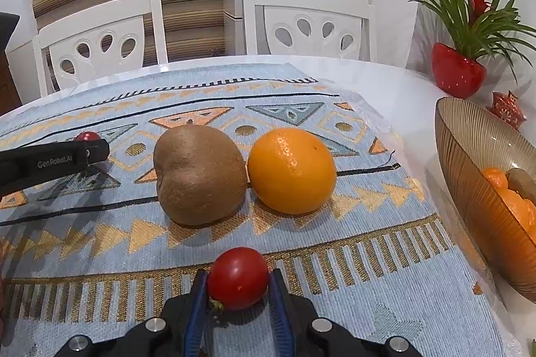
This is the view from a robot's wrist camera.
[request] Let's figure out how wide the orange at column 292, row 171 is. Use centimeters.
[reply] 5.2 centimeters
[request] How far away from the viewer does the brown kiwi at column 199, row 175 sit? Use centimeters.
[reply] 13.2 centimeters
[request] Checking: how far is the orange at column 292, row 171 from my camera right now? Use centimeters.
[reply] 14.0 centimeters
